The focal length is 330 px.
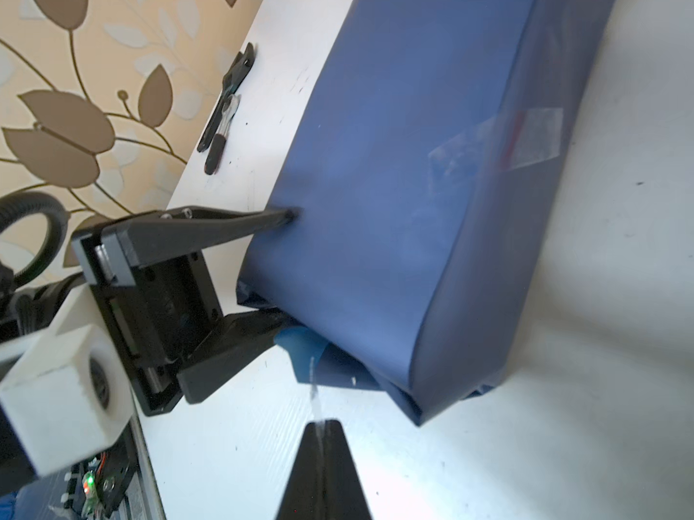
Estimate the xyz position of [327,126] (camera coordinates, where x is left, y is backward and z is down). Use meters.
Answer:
(0.011, -0.182, -0.071)

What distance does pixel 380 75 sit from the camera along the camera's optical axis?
163 millimetres

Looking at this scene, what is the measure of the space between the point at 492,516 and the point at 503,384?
2.01 inches

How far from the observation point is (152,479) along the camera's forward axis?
0.32 m

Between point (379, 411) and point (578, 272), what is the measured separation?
0.12 metres

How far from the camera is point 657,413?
12.5cm

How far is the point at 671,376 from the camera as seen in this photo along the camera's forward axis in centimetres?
12.6

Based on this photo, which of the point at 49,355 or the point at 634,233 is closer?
the point at 49,355

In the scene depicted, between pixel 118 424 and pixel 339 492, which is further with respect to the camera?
pixel 118 424

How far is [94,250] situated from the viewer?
152 mm

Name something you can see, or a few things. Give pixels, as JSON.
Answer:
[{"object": "clear tape strip", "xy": [316, 403]}]

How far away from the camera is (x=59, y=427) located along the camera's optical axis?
0.307 feet

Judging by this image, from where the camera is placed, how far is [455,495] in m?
0.15

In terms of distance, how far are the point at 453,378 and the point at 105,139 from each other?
28.48 inches

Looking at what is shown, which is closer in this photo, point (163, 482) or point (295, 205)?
point (295, 205)

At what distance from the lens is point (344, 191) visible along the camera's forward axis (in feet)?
0.51

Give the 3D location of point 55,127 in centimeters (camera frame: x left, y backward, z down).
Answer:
(51.1, -52.7, -21.8)

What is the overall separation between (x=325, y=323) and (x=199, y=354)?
0.09 m
